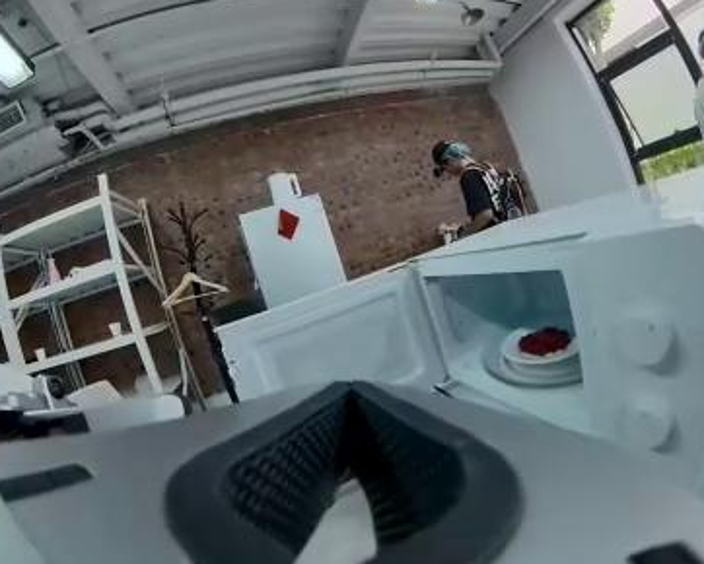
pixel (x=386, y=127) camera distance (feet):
8.4
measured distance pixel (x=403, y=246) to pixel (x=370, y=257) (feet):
1.1
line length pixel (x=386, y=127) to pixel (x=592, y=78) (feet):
7.2
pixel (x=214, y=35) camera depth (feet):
5.1
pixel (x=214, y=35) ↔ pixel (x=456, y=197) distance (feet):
8.2
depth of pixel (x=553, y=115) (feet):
8.0
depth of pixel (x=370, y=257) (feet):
8.0
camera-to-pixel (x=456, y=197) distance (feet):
8.9
